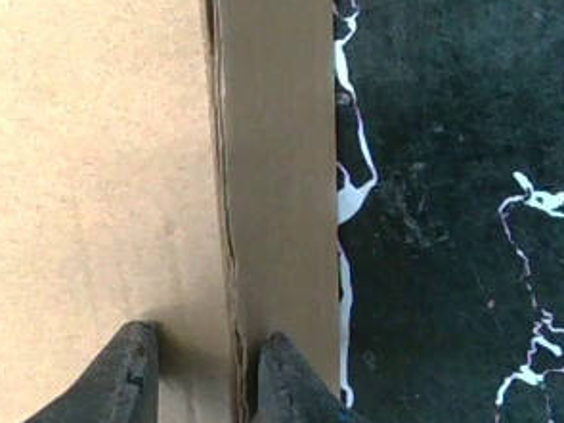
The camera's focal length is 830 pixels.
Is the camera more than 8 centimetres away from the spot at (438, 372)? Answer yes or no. yes
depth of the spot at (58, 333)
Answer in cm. 14.5 centimetres
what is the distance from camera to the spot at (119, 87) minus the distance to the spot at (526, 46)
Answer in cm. -2.6 centimetres
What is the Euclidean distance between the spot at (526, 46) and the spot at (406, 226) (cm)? 4.2 centimetres
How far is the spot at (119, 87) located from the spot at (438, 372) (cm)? 9.8 centimetres
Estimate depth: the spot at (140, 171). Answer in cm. 12.6 centimetres
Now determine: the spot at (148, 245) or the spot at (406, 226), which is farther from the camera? the spot at (406, 226)
